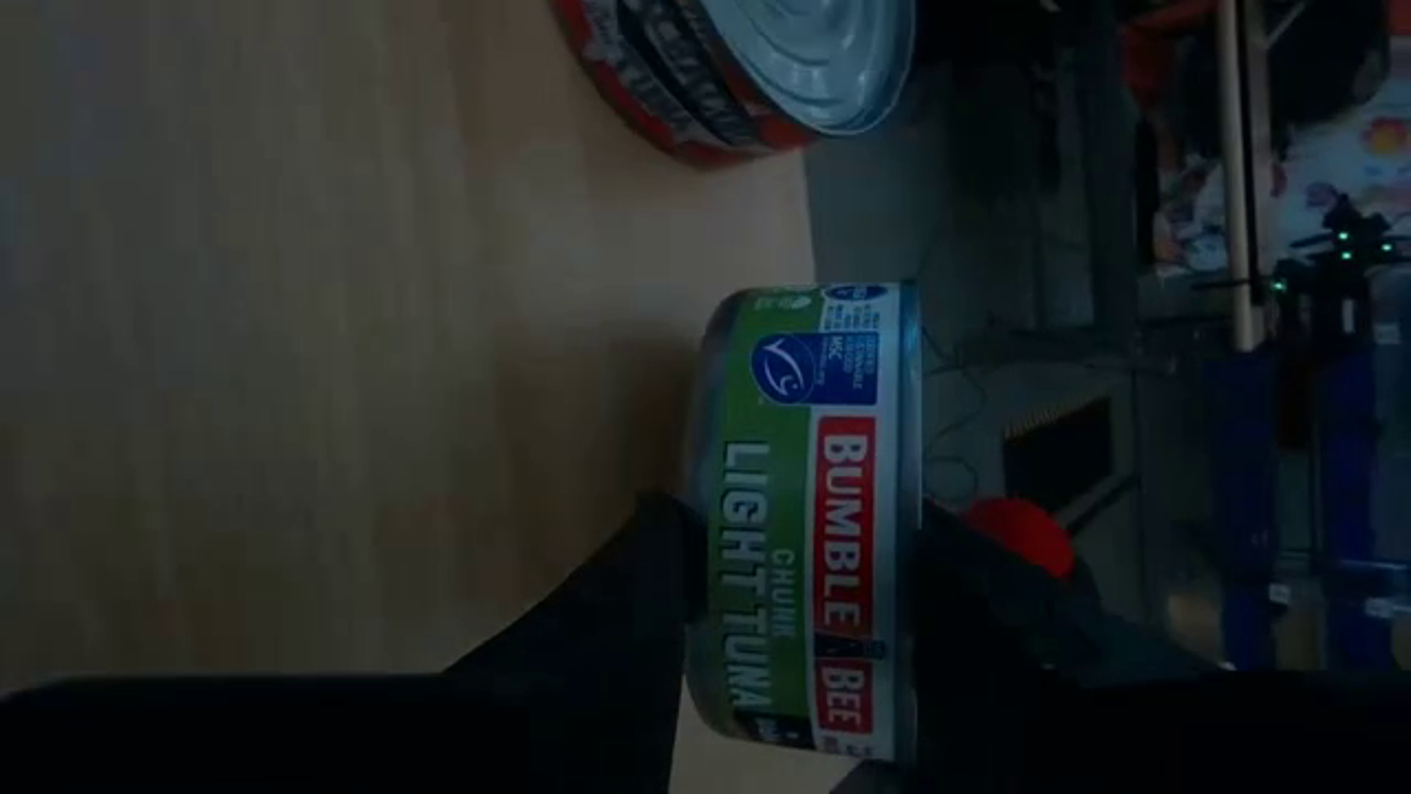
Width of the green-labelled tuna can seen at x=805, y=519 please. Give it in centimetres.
About 2.7 centimetres

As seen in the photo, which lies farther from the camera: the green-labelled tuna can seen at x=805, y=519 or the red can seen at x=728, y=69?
The red can

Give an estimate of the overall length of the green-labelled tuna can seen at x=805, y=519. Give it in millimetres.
About 66 millimetres

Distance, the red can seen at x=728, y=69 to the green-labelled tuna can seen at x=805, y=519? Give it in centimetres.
About 8.3 centimetres

